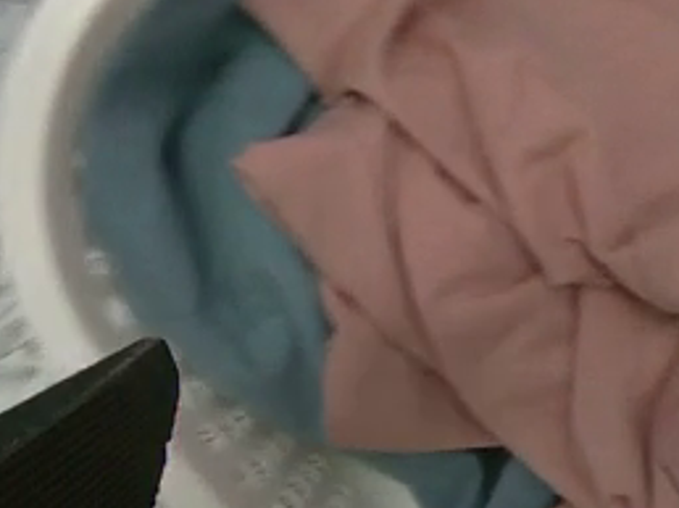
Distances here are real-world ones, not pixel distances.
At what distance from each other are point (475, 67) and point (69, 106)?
0.089 metres

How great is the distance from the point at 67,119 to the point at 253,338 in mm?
64

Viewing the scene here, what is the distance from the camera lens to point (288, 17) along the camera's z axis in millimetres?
251

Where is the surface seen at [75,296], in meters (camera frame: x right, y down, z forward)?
(-0.053, 0.008, 0.221)

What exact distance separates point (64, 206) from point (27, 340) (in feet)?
0.308

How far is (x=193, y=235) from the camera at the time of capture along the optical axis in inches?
9.73

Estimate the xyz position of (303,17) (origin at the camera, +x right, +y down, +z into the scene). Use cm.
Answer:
(-0.8, -5.7, 25.1)

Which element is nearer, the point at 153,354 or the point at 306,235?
the point at 153,354

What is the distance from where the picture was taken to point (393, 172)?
0.766ft

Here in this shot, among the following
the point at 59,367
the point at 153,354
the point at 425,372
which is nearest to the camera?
the point at 153,354

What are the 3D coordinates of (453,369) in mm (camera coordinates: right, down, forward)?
(27, 27, 240)

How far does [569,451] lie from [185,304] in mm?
95

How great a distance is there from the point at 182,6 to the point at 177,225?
50 mm

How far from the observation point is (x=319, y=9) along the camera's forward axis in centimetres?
25.0

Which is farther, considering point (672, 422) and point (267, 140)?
point (267, 140)

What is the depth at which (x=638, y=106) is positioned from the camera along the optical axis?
23.5 centimetres

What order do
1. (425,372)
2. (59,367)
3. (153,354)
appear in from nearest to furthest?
(153,354) < (59,367) < (425,372)

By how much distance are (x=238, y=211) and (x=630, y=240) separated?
90 millimetres

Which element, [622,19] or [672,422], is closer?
[672,422]

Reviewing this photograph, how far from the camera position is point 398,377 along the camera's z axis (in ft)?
0.799

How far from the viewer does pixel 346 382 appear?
0.241 meters

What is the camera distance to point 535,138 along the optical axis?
0.751 ft

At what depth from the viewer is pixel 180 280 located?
0.241 metres
